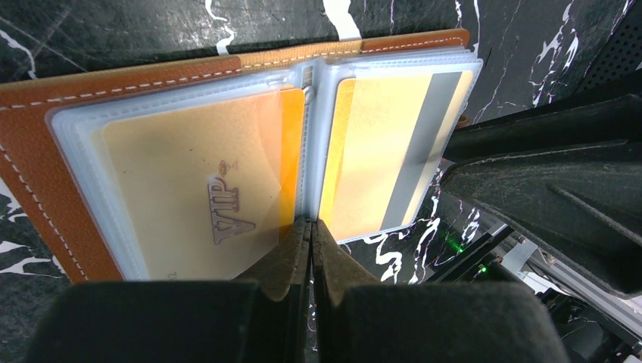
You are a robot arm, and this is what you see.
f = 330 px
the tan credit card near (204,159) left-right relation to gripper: Left.
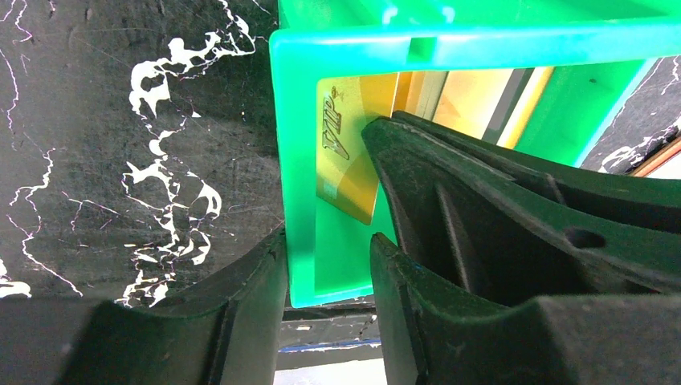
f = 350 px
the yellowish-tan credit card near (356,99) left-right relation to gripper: Right.
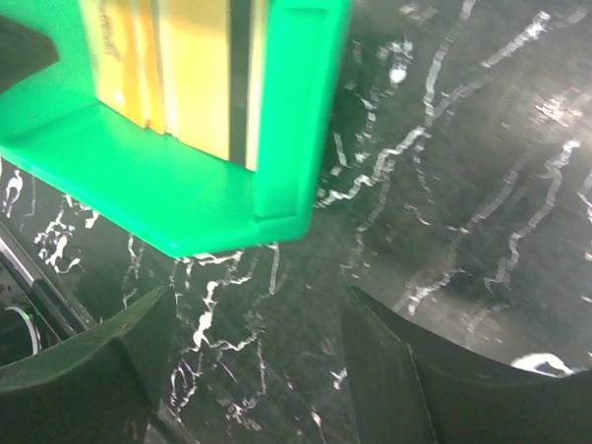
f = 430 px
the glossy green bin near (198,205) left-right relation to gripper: Left.
